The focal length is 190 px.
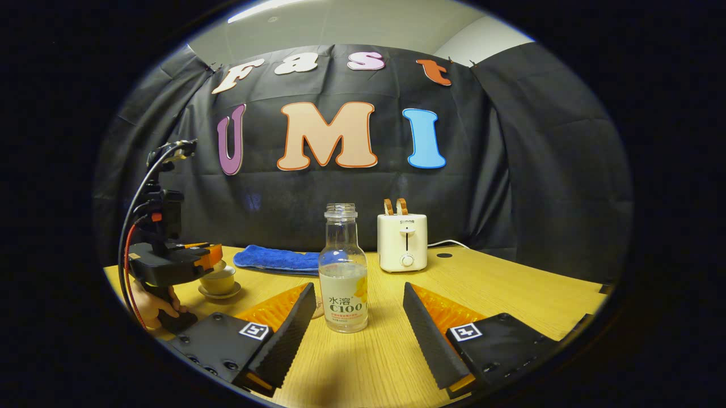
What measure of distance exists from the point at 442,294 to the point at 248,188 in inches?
33.56

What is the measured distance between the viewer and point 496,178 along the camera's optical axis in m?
0.74

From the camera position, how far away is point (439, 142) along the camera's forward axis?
2.455 ft

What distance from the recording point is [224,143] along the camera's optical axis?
0.66 meters

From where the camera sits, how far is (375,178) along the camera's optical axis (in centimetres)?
74.9

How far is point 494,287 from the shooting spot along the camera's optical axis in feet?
1.06

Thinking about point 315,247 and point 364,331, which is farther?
point 315,247

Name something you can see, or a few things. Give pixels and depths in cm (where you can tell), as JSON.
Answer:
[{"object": "cream teacup", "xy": [218, 280], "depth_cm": 24.4}, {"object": "uncapped clear glass water bottle", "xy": [342, 271]}]

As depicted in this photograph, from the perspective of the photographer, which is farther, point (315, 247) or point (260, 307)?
point (315, 247)

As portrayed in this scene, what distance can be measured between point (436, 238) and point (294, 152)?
77.1 cm

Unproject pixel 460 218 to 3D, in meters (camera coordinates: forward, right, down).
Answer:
(0.774, 0.463, 0.052)

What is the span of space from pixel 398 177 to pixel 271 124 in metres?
0.65

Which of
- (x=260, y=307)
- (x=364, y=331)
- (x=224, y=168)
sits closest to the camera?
(x=260, y=307)

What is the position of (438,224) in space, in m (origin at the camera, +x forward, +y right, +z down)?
(0.773, 0.342, 0.079)

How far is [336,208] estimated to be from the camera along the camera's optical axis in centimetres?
24.0

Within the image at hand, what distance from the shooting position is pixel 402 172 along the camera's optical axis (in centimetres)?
75.3

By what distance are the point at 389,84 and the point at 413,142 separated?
40.2 cm

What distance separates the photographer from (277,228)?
729mm
